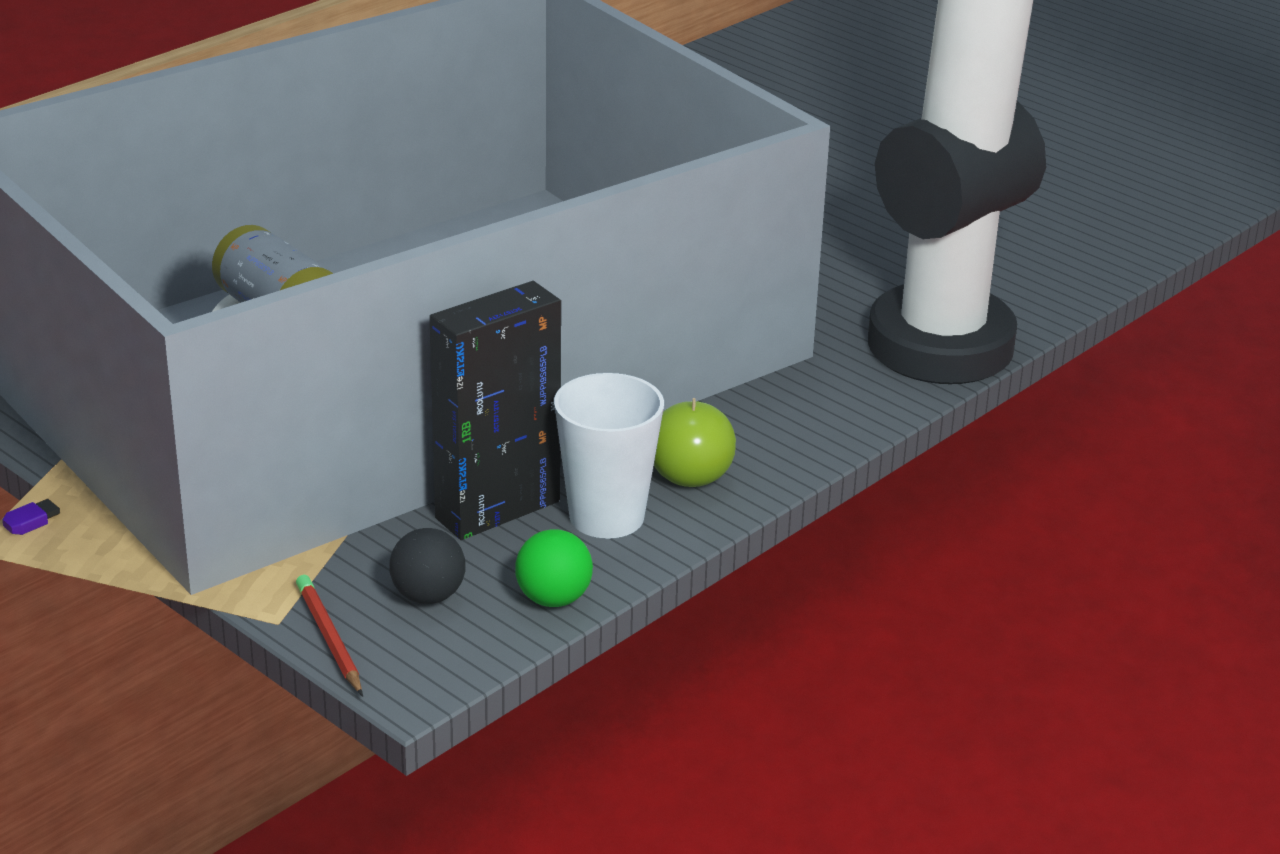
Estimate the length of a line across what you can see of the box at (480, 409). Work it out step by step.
True size ≈ 9.5 cm
Edges: (432, 411), (554, 408)
Size in pixels = √((554 - 432)² + (411 - 408)²) = 122 px
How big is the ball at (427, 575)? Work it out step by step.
True size ≈ 5.4 cm
Edges: (427, 528), (427, 603)
Size in pixels = 603 - 528 = 75 px
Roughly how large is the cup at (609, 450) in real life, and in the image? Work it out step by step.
True size ≈ 12.6 cm
Edges: (609, 373), (609, 537)
Size in pixels = 537 - 373 = 164 px
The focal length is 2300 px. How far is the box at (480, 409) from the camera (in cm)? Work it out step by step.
Distance from the camera = focal length × true size / size in pixels = 2300 × 9.5 / 122 = 179.1 cm
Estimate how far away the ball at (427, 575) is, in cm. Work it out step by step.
Distance from the camera = focal length × true size / size in pixels = 2300 × 5.4 / 75 = 165.6 cm
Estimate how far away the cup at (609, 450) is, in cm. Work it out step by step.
Distance from the camera = focal length × true size / size in pixels = 2300 × 12.6 / 164 = 176.7 cm
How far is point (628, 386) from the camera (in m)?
1.763
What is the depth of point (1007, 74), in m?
1.838
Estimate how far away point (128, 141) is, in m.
1.937
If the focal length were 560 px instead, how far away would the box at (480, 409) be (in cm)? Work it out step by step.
Distance from the camera = focal length × true size / size in pixels = 560 × 9.5 / 122 = 43.6 cm
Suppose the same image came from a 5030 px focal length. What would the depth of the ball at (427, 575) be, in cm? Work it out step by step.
Distance from the camera = focal length × true size / size in pixels = 5030 × 5.4 / 75 = 362.2 cm
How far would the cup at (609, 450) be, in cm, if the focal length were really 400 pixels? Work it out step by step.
Distance from the camera = focal length × true size / size in pixels = 400 × 12.6 / 164 = 30.7 cm
